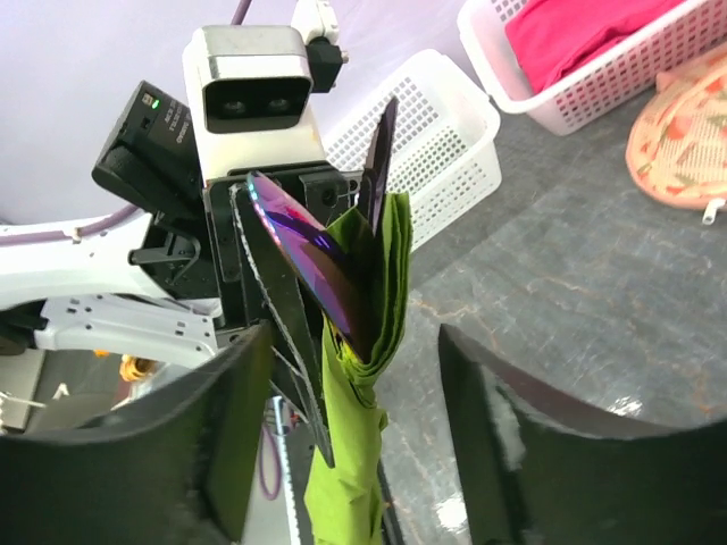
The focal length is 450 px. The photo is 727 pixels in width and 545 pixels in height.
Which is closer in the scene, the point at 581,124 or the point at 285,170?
the point at 285,170

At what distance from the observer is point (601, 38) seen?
44.4 centimetres

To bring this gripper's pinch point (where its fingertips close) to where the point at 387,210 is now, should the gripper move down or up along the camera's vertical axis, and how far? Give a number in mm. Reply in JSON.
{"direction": "up", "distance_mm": 37}

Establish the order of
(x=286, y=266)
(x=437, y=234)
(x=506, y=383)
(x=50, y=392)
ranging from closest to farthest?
1. (x=506, y=383)
2. (x=286, y=266)
3. (x=437, y=234)
4. (x=50, y=392)

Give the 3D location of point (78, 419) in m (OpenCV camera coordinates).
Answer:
(-0.788, 0.408, 1.226)

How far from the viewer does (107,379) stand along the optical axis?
314.9cm

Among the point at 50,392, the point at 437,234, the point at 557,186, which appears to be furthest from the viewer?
the point at 50,392

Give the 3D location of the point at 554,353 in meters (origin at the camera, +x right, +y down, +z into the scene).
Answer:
(0.189, 0.079, 0.433)

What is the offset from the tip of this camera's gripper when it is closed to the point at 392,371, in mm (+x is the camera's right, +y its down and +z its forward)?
(40, 101, 400)

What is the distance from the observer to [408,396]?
0.519 m

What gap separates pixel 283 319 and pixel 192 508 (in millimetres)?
117

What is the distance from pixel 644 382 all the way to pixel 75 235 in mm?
481

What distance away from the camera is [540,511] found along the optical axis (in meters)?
0.066

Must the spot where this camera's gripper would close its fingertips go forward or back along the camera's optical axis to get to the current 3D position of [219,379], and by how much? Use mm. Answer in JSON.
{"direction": "back", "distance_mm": 52}

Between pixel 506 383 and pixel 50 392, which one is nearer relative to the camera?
pixel 506 383

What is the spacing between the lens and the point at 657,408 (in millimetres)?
362

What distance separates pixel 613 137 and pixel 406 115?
1.003 ft

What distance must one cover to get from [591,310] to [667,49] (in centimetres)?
27.2

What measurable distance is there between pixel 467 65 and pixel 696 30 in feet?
1.045

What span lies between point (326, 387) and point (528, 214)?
0.436 meters

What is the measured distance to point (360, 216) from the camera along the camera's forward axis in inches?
4.95

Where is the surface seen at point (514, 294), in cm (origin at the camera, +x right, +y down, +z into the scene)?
(16.8, 2.3, 48.9)

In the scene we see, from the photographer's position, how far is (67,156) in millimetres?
648

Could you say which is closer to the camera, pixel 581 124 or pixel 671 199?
pixel 671 199

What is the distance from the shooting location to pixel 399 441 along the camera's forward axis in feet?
1.644

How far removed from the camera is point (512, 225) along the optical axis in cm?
53.0

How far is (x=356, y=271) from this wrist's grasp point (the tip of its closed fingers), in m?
0.032
